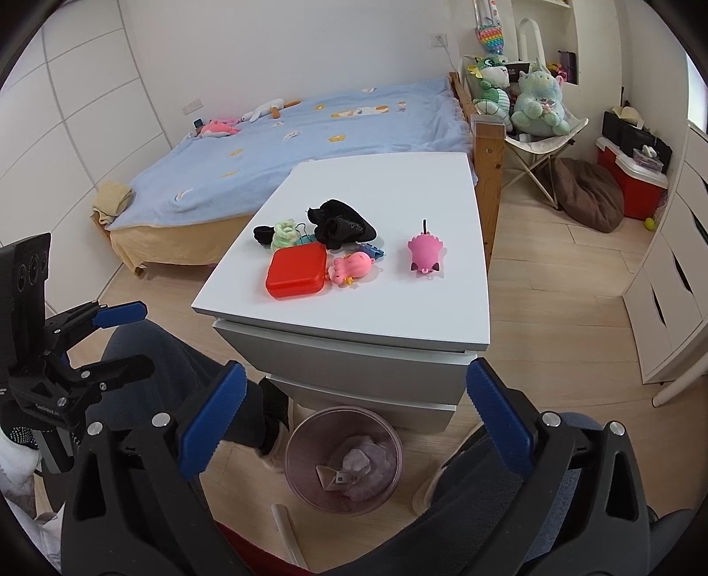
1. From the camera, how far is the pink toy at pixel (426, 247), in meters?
In this image, the depth of the pink toy at pixel (426, 247) is roughly 0.267 m.
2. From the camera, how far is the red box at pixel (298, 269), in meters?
In this image, the depth of the red box at pixel (298, 269) is roughly 0.280 m.
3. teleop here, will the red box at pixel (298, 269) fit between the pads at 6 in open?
Yes
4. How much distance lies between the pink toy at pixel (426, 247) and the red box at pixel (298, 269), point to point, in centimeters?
The red box at pixel (298, 269) lies at a distance from the pink toy at pixel (426, 247) of about 13.3 cm.
